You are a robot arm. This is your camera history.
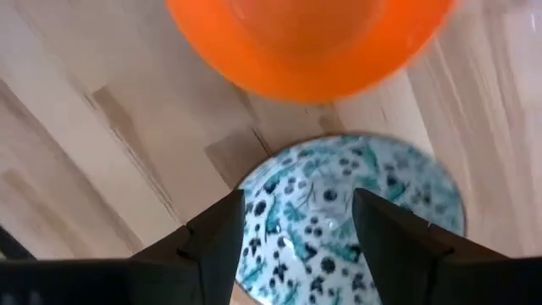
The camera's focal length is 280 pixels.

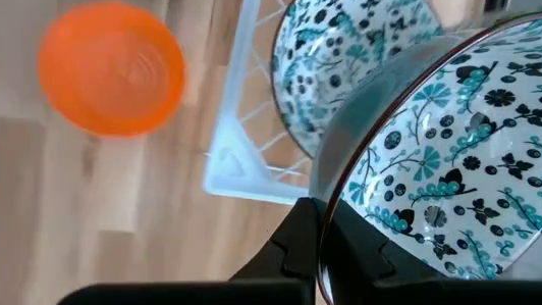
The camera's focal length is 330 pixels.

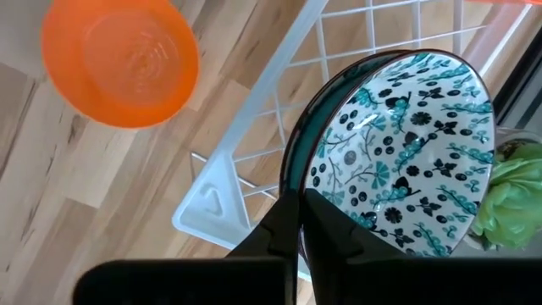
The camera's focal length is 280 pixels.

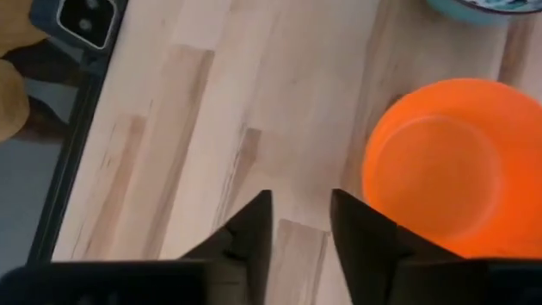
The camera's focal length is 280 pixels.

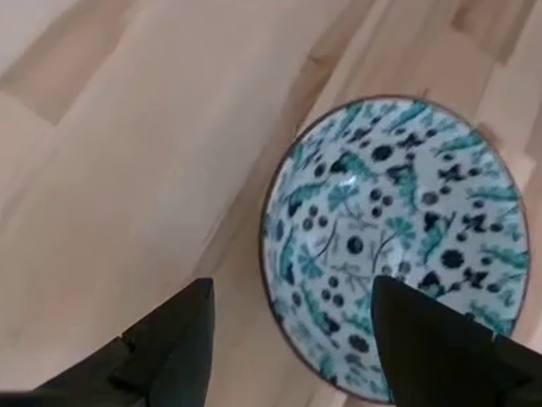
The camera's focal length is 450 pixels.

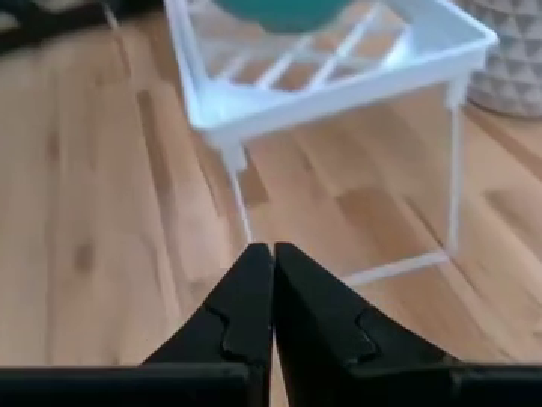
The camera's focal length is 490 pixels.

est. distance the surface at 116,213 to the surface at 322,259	18.1 cm
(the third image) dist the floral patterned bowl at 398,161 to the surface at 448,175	2.8 cm
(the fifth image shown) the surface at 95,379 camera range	5.9 cm
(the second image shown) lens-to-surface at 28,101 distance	32.7 cm
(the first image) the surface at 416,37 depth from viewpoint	12.0 cm
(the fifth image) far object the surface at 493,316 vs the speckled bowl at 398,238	the speckled bowl at 398,238
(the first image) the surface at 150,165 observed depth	19.3 cm
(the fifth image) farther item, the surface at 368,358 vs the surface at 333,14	the surface at 333,14
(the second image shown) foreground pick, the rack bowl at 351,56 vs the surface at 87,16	the rack bowl at 351,56
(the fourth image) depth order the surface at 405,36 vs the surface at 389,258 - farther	the surface at 405,36
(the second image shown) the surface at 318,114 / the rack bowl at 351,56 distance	4.8 cm
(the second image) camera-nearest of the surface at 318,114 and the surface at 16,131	the surface at 318,114
